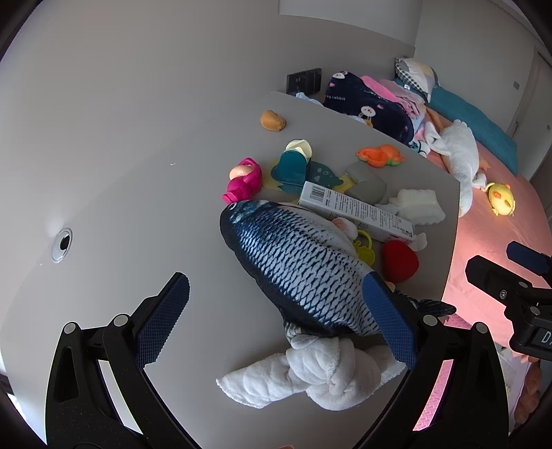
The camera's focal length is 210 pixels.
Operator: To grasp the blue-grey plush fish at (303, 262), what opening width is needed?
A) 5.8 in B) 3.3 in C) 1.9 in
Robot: B
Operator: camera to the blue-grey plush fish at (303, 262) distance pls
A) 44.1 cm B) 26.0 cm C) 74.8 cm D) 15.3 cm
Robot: D
